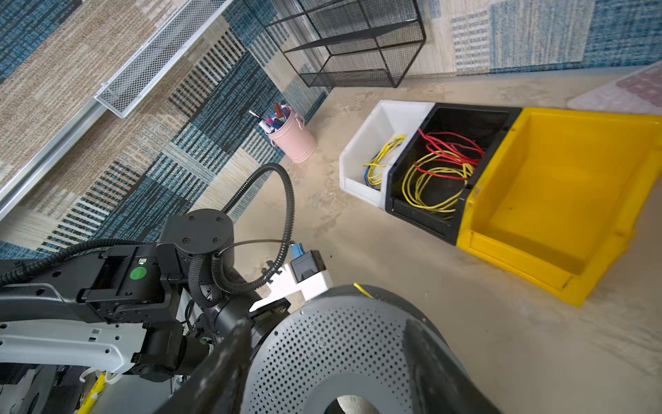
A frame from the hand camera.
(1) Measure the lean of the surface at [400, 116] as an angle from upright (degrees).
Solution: 9°.
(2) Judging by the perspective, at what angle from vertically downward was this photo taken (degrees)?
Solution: 47°.
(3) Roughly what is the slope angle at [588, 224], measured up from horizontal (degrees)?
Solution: 1°.
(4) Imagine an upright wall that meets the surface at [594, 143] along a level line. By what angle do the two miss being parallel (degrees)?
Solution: 8°.
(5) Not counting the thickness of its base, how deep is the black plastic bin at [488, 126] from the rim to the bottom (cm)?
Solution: 7.4 cm.
